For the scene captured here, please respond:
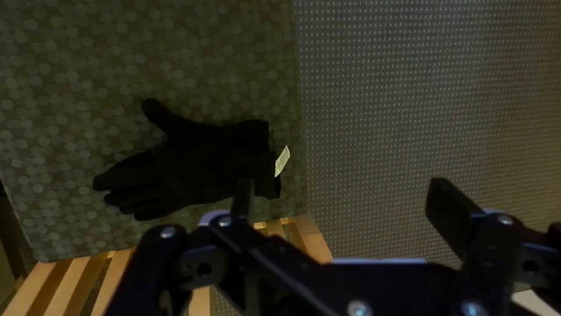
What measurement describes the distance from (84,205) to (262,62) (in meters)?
0.344

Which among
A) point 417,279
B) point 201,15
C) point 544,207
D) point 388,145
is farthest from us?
point 544,207

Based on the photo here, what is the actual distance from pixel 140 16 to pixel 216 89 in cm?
13.4

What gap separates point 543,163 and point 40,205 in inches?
76.86

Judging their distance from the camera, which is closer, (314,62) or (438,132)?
(314,62)

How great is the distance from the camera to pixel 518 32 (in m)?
1.310

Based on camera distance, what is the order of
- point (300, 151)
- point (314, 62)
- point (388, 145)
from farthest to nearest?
point (388, 145), point (314, 62), point (300, 151)

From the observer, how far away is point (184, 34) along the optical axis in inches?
17.44

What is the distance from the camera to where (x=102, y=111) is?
0.452 m

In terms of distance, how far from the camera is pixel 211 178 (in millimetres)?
454

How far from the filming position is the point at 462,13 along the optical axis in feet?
4.045

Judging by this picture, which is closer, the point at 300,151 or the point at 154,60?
the point at 154,60

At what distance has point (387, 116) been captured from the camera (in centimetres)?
130.7

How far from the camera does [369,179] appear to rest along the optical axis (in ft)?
4.541

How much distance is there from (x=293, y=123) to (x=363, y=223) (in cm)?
105.4

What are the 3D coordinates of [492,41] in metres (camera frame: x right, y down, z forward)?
(0.846, -0.472, 1.298)

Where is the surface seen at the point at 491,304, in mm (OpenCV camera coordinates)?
(45, 31, 70)

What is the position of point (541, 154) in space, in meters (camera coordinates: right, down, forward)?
(1.236, -0.023, 1.540)

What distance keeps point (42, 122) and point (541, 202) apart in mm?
2055

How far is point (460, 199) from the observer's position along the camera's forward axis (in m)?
0.134

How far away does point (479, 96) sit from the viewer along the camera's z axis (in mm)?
1366

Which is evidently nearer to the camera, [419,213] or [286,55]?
[286,55]

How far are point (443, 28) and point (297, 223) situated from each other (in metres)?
1.087
